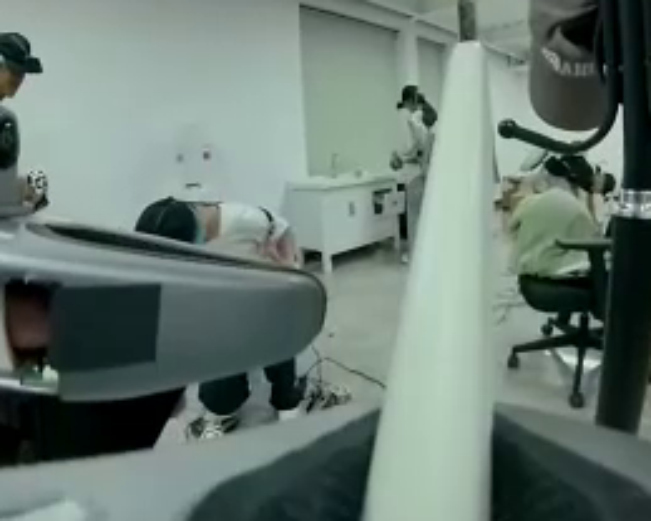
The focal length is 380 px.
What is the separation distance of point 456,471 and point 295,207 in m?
3.581

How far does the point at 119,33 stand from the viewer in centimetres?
254.8

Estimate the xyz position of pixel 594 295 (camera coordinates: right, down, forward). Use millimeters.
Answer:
(1060, 171, 1277)

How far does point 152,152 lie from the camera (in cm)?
285.9

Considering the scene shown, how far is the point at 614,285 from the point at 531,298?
4.555ft

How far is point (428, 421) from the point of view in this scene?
2.84 inches

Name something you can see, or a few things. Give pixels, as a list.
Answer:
- hanger (443, 303)

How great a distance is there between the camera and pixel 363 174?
3.797 m

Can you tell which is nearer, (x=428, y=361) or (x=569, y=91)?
(x=428, y=361)

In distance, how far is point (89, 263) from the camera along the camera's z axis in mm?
86

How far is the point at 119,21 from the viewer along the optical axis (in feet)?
8.277

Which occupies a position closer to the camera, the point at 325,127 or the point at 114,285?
the point at 114,285

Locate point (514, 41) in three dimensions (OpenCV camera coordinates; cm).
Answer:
(254.3, -313.5, 438.2)

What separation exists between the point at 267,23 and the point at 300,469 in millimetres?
3843

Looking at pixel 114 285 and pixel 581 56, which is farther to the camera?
pixel 581 56

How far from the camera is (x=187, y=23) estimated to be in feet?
9.206

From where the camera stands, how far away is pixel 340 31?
368.1 centimetres

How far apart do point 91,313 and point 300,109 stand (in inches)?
148.21
